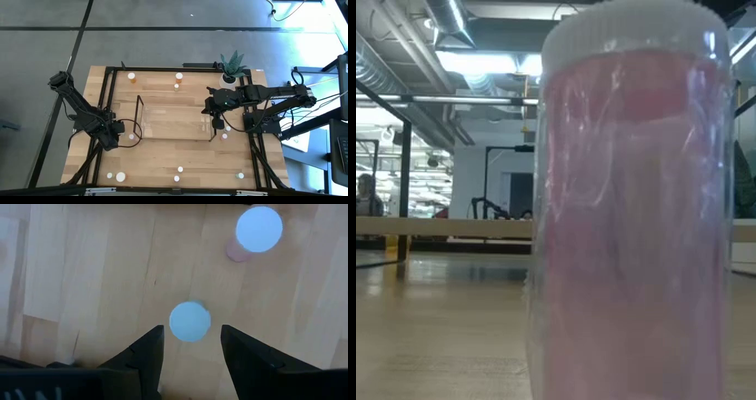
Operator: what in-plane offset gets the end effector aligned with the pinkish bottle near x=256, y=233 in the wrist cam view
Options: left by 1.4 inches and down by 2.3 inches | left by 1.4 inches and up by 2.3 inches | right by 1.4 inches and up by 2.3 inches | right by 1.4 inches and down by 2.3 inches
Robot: right by 1.4 inches and up by 2.3 inches
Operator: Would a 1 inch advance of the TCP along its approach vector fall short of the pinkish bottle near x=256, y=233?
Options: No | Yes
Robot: No
